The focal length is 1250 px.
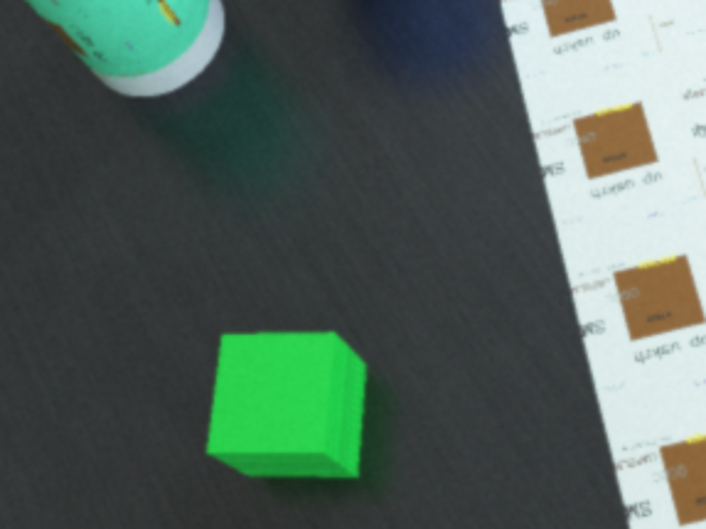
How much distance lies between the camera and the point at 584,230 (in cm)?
41.0

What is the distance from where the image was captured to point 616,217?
0.409 meters

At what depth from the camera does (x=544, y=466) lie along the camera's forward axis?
388mm

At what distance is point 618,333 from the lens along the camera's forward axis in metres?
0.395

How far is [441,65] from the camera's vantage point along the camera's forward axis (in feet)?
1.468

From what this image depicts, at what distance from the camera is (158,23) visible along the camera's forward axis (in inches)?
17.39

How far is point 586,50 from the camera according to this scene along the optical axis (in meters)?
0.433
